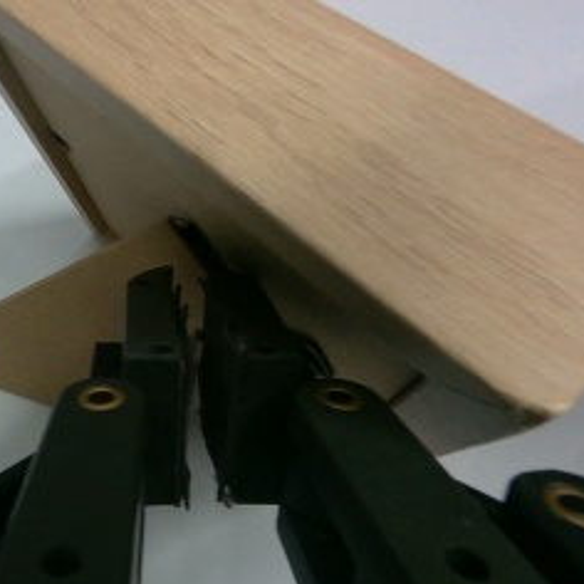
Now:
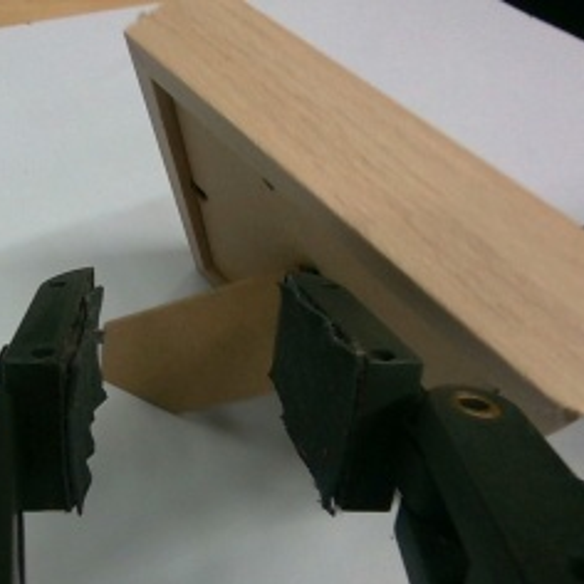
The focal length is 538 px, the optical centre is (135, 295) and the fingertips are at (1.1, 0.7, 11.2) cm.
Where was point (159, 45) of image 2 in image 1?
out of view
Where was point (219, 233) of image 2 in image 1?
[96, 187]
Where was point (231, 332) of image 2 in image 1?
[109, 313]
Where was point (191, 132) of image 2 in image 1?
[21, 65]
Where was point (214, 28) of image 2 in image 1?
out of view
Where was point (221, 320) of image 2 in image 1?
[92, 300]
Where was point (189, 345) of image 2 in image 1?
[66, 334]
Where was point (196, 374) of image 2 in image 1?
[88, 363]
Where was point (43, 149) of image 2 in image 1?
out of view
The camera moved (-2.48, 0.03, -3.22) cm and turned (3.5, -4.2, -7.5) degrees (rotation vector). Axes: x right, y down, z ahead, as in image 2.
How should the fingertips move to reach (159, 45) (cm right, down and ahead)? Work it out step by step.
Match in image 1: out of view, so can't triangulate
Depth by eye ~ 12.6 cm
Right of the camera = (x - centre x) * depth / focal length = (159 - 135) * 12.6 / 538 = 0.6 cm
Down from the camera = (y - centre y) * depth / focal length = (45 - 295) * 12.6 / 538 = -5.9 cm
From the fingertips = (right, down, depth) - fingertips = (0.6, -5.9, 12.6) - (1.1, 0.7, 11.2) = (-0.5, -6.6, 1.4) cm
Between the fingers? no
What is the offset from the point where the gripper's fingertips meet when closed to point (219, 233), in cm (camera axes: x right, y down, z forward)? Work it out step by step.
Match in image 1: (96, 187)
Lens distortion: small
Without the rotation = (96, 187) rotated by (-3.5, 4.2, 7.5) degrees = (148, 219)
Shift in x = 148 - 219 = -71 px
Pixels from centre = 148 - 135 = 13 px
Depth = (focal length * move right - pixels from centre * move ahead) / shift = (538 * (-2.48) - 13 * (-3.22)) / (-71) = (-1334.24 - (-41.86)) / (-71) = -1292.38 / (-71) = 18.2 cm
Right of the camera = (x - centre x) * depth / focal length = (219 - 135) * 18.2 / 538 = 2.8 cm
Down from the camera = (y - centre y) * depth / focal length = (233 - 295) * 18.2 / 538 = -2.1 cm
From the fingertips = (right, down, depth) - fingertips = (2.8, -2.1, 18.2) - (1.1, 0.7, 11.2) = (1.7, -2.8, 7.0) cm
Between the fingers? no
